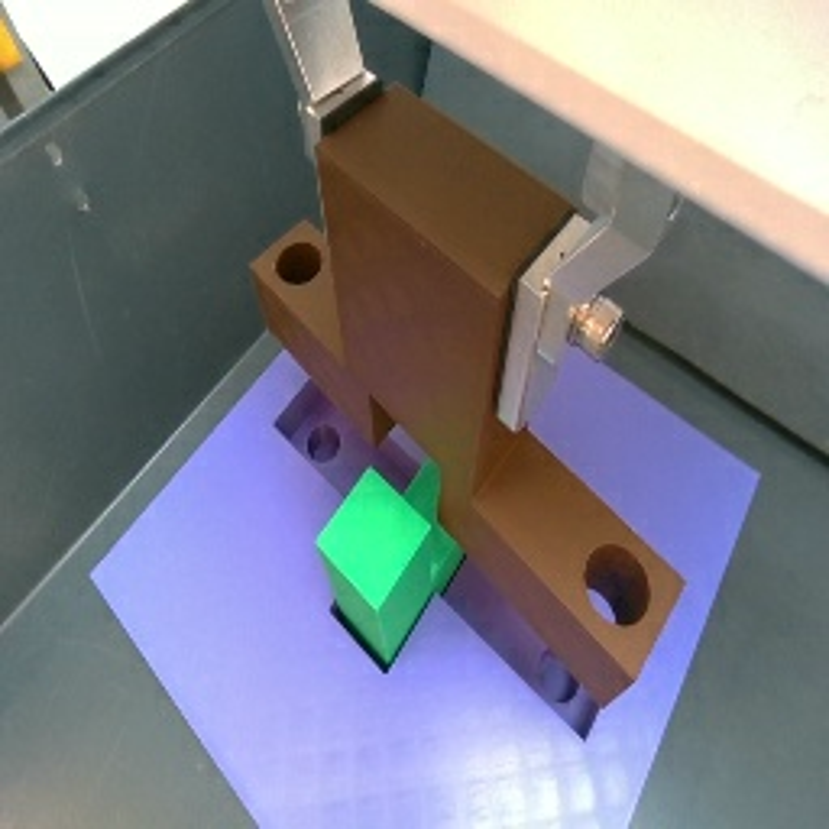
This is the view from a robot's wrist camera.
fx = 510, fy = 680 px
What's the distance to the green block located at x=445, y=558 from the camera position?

8.7 inches

